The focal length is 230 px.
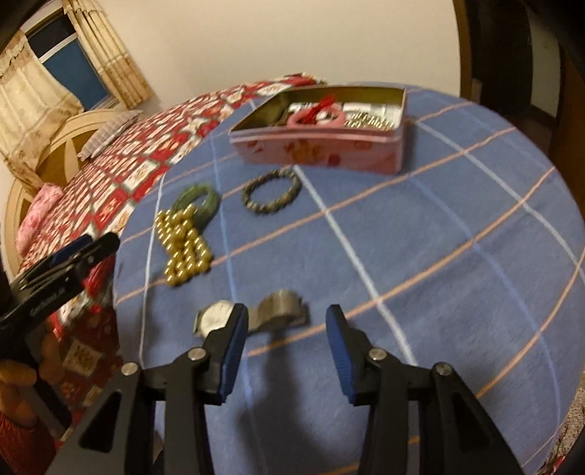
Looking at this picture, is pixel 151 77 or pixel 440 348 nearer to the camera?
pixel 440 348

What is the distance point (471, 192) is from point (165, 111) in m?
1.31

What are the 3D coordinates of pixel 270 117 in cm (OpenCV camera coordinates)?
(-3.2, -18.5, 32.0)

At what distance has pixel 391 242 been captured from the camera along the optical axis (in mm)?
158

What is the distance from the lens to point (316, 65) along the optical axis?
121.1cm

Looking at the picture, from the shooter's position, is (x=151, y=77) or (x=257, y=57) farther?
(x=151, y=77)

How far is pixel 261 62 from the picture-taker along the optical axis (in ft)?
4.46

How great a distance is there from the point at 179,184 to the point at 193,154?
82 mm

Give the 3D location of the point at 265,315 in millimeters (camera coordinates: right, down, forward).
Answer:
(-16, 47, 134)

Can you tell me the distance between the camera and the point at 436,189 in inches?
6.91

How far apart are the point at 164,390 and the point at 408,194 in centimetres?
21.0

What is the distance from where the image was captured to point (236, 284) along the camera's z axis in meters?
0.17

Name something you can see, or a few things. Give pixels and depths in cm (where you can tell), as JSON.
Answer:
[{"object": "silver watch", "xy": [253, 317]}, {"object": "gold bead string", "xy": [184, 248]}, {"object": "green bangle", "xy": [199, 200]}, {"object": "dark bead bracelet", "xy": [272, 197]}, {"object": "pink tin box", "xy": [320, 149], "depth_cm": 21.7}]

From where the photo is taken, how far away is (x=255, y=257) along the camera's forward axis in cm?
18.4

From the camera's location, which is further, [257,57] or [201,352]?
[257,57]

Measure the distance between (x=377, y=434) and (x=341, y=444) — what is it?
77 mm

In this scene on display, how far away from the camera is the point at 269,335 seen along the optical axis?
0.453 ft

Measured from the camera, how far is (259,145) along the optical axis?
24.7 cm
